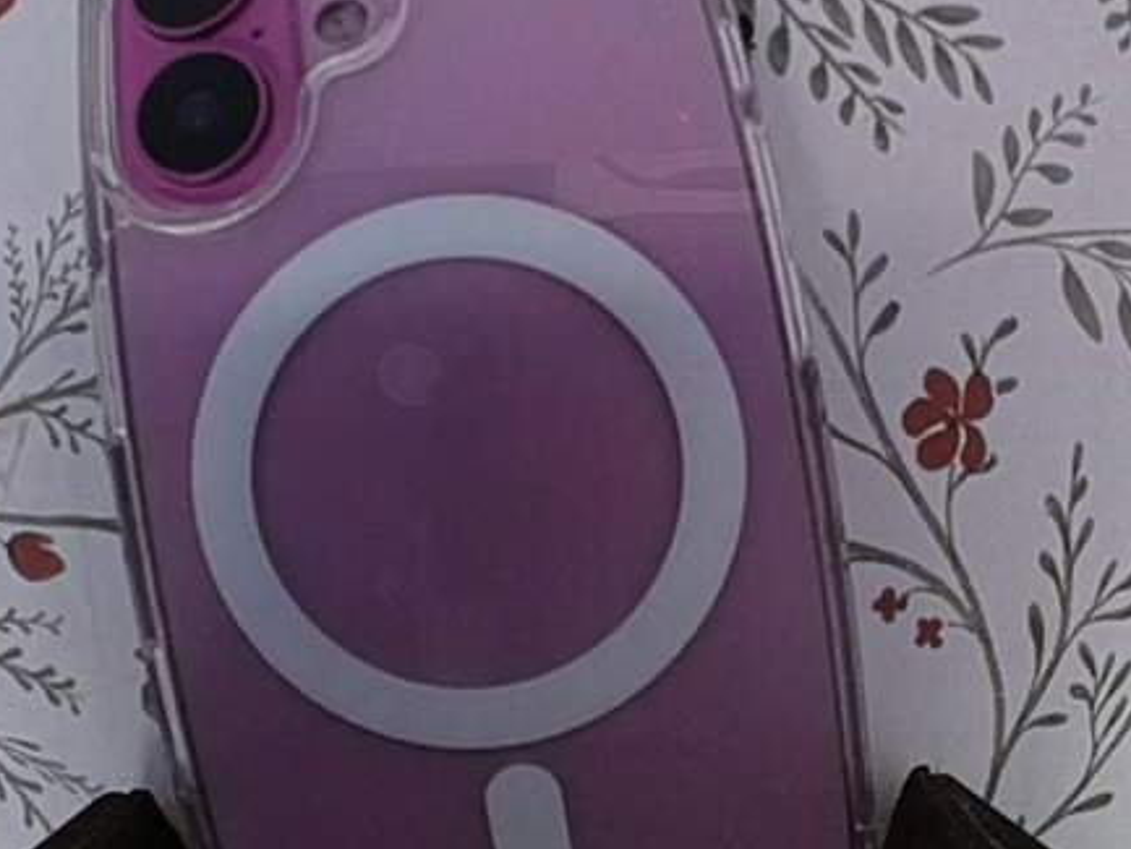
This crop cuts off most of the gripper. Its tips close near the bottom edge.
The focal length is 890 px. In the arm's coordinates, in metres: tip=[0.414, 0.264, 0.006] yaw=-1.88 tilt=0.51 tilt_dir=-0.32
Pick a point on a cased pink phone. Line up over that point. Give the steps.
Cased pink phone: pixel (471, 450)
Where the gripper would land: (525, 846)
Error right in the picture ≈ -0.005 m
Error up in the picture ≈ 0.047 m
Picture right, in the arm's axes = (cos(yaw), sin(yaw)) = (cos(-1.88), sin(-1.88)) = (-0.304, -0.953)
Picture up, in the arm's axes = (-sin(yaw), cos(yaw)) = (0.953, -0.304)
Move = error right · picture right + error up · picture up = -0.005 · (-0.304, -0.953) + 0.047 · (0.953, -0.304) = (0.046, -0.010) m
New position = tip + move = (0.414, 0.264) + (0.046, -0.010) = (0.460, 0.254) m
Distance to move = √(0.046² + (-0.010)²) = 0.047 m
Lined up to begin with (within 0.02 m)? 0.047 ≥ 0.02, so no
